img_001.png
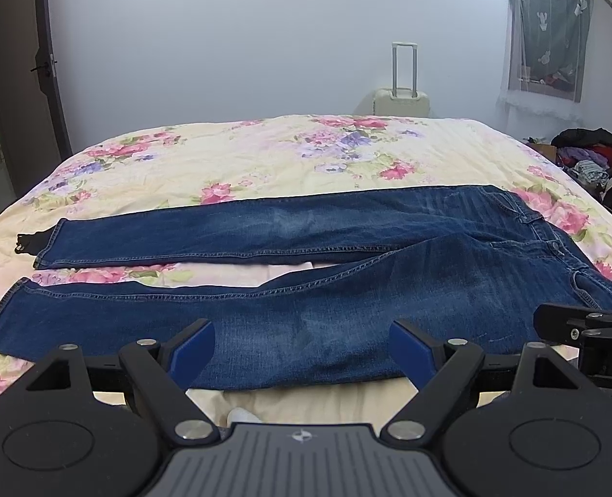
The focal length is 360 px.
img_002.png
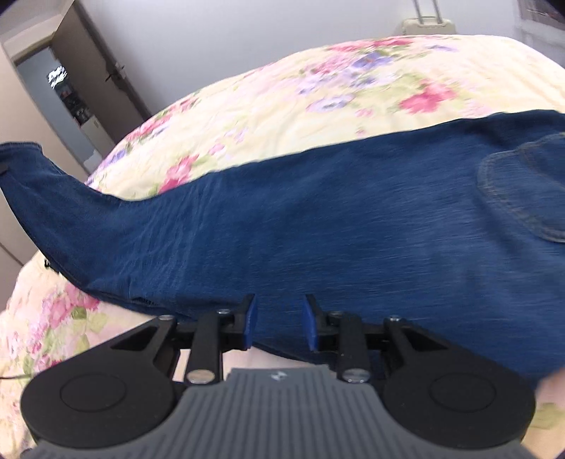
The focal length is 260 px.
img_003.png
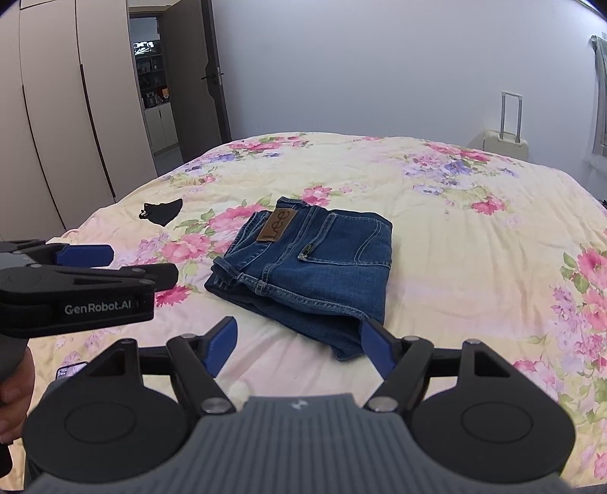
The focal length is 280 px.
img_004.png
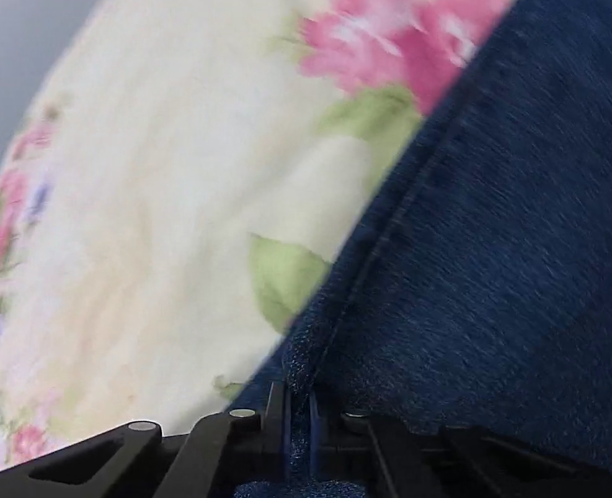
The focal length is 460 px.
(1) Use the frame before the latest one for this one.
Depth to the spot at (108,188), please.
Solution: Roughly 1.55 m.
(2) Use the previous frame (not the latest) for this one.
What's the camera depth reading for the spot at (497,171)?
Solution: Roughly 0.74 m.
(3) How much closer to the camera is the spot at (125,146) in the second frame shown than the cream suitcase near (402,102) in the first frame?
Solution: 1.26 m.
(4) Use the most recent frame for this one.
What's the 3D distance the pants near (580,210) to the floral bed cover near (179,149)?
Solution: Roughly 0.23 m.
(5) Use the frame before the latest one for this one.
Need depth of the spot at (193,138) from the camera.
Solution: Roughly 2.65 m.
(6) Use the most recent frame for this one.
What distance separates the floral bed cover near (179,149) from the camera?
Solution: Roughly 0.27 m.
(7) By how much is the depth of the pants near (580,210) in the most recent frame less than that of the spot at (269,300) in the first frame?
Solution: 0.38 m.
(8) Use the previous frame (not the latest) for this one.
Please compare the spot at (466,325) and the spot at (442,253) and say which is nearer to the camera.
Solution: The spot at (466,325).
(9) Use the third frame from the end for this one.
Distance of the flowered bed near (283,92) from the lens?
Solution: Roughly 0.51 m.
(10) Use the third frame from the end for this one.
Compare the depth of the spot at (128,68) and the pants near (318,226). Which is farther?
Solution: The spot at (128,68).
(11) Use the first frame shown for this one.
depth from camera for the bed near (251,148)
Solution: Roughly 1.02 m.
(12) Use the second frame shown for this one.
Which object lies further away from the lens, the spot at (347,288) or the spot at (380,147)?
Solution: The spot at (380,147).
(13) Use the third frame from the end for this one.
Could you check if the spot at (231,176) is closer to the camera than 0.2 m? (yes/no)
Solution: No.
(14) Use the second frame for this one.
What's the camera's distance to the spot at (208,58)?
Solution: Roughly 1.71 m.
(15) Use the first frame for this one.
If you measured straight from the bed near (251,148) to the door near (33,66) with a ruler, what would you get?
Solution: Roughly 2.12 m.
